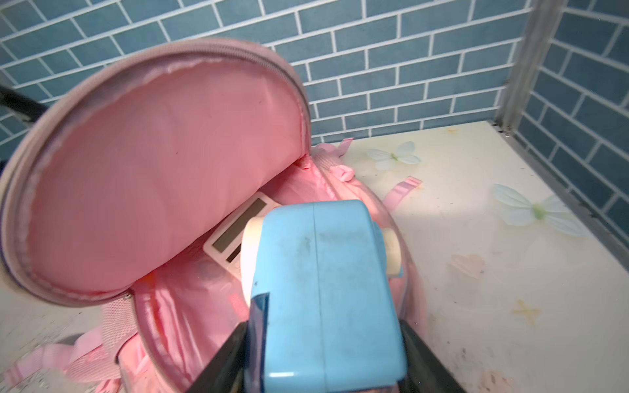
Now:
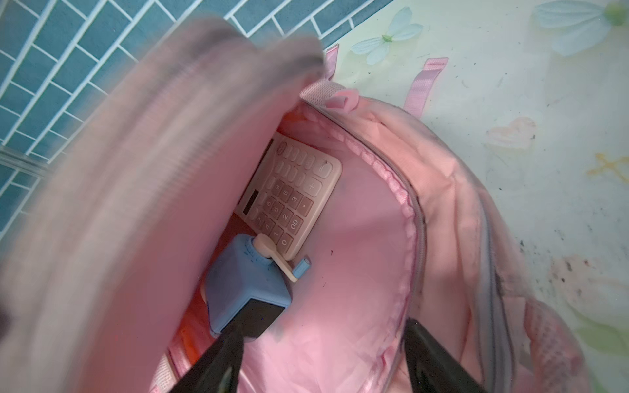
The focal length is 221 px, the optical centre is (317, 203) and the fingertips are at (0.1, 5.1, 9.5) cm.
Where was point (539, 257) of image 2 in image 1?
[474, 365]
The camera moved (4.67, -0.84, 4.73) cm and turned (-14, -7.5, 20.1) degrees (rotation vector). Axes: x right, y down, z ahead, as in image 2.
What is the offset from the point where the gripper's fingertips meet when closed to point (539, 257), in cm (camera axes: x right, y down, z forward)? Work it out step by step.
In image 1: (474, 365)
Lens distortion: small, but non-square pixels can throw off triangulation
Estimated depth ≈ 16.8 cm
Right of the camera ≈ 16.9 cm
Down from the camera ≈ 3.8 cm
Offset = (right, down, depth) − fingertips = (16.9, 3.8, 16.8) − (0.1, 5.1, 9.5) = (16.8, -1.3, 7.3) cm
Is that point where the fingertips would close? no
